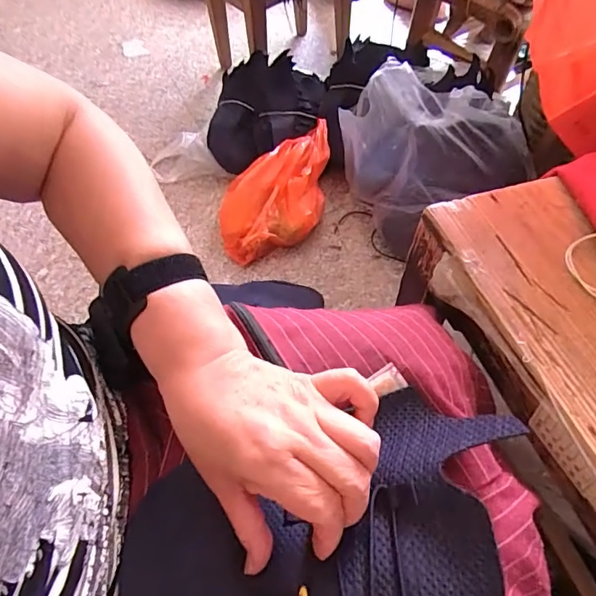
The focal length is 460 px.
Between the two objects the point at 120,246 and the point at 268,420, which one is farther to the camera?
the point at 120,246

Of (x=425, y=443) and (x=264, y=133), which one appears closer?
(x=425, y=443)

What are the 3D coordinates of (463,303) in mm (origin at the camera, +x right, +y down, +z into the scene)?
(139, 5, 381)

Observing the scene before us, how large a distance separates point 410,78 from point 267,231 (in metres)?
0.377

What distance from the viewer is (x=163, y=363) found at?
0.294 meters

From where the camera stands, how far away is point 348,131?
85.3 centimetres

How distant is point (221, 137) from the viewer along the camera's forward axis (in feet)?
3.543

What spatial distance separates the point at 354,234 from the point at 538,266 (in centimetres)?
62.1

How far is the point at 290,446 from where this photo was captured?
25.3 cm

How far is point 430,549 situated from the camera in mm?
259

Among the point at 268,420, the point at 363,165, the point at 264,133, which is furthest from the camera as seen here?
the point at 264,133

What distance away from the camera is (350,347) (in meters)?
0.345

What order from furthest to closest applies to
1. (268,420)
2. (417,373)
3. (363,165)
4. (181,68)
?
(181,68) > (363,165) > (417,373) > (268,420)

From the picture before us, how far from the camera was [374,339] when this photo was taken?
34.5cm

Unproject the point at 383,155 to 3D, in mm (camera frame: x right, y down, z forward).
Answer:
(158, -263, 838)

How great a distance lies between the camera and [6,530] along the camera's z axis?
0.672 feet

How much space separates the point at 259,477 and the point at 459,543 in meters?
0.119

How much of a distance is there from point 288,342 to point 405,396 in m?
0.096

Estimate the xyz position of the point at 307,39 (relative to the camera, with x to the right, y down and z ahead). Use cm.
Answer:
(2.9, -77.8, 137.0)

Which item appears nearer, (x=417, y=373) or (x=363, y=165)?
(x=417, y=373)

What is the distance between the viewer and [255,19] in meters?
1.051

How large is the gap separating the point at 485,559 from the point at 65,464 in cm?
23.5

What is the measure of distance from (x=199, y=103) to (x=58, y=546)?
3.903 feet
